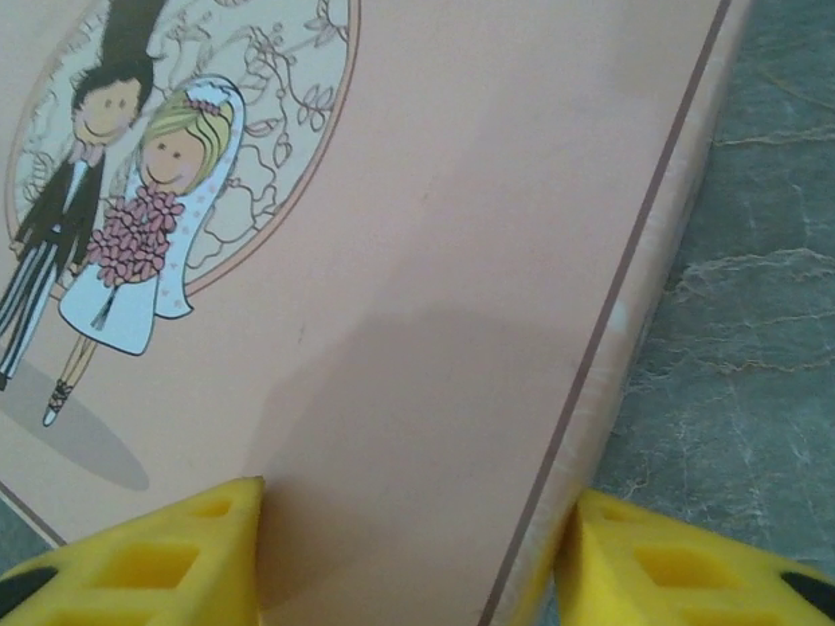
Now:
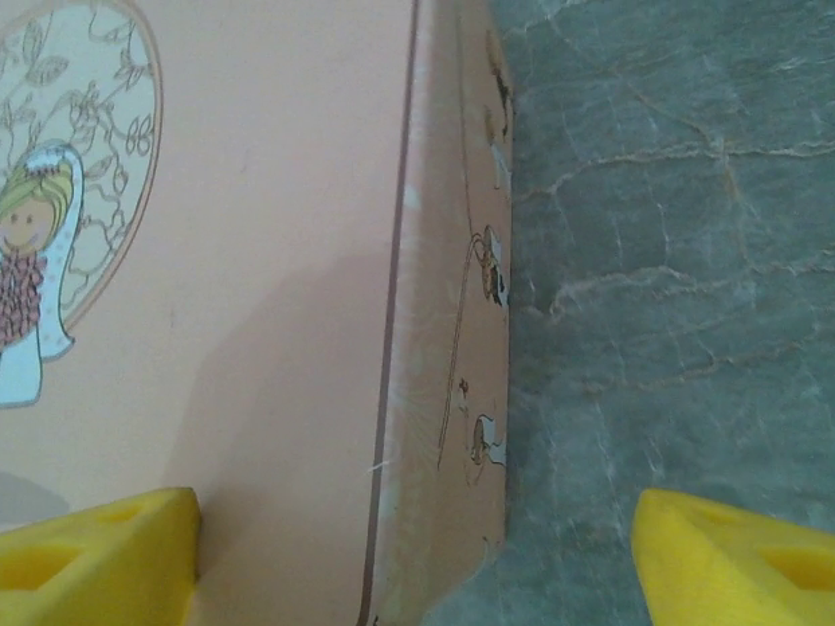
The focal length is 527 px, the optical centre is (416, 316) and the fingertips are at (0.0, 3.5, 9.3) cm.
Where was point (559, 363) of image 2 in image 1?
[687, 343]
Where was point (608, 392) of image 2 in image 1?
[744, 374]
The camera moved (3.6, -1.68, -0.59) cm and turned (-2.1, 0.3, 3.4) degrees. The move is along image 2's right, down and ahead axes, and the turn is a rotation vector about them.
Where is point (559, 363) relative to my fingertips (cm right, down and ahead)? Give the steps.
Same point in image 1: (687, 343)
Lens distortion: small
Corrected for the turn = (687, 343) rotated by (2.1, -0.3, -3.4) degrees = (684, 308)
Disparity in x = 684 − 559 = 125 px
Pixels from centre = 684 − 416 = 268 px
Depth = (focal length × move right − pixels from centre × move ahead) / disparity = (527 × 3.6 − 268 × (-0.59)) / 125 = (1897.2 − (-158.12)) / 125 = 2055.32 / 125 = 16.4 cm
Right of the camera = (x − centre x) × depth / focal length = (559 − 416) × 16.4 / 527 = 4.5 cm
Down from the camera = (y − centre y) × depth / focal length = (363 − 316) × 16.4 / 527 = 1.5 cm
From the fingertips = (right, down, depth) − fingertips = (4.5, 1.5, 16.4) − (0.0, 3.5, 9.3) = (4.5, -2.0, 7.1) cm
Between the fingers? no
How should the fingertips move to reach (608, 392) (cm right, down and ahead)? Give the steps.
Same point in image 1: (744, 374)
Lens distortion: small
Corrected for the turn = (744, 374) rotated by (2.1, -0.3, -3.4) degrees = (742, 335)
Disparity in x = 742 − 608 = 134 px
Pixels from centre = 742 − 416 = 326 px
Depth = (focal length × move right − pixels from centre × move ahead) / disparity = (527 × 3.6 − 326 × (-0.59)) / 134 = (1897.2 − (-192.34)) / 134 = 2089.54 / 134 = 15.6 cm
Right of the camera = (x − centre x) × depth / focal length = (608 − 416) × 15.6 / 527 = 5.7 cm
Down from the camera = (y − centre y) × depth / focal length = (392 − 316) × 15.6 / 527 = 2.2 cm
From the fingertips = (right, down, depth) − fingertips = (5.7, 2.2, 15.6) − (0.0, 3.5, 9.3) = (5.7, -1.3, 6.3) cm
Between the fingers? no
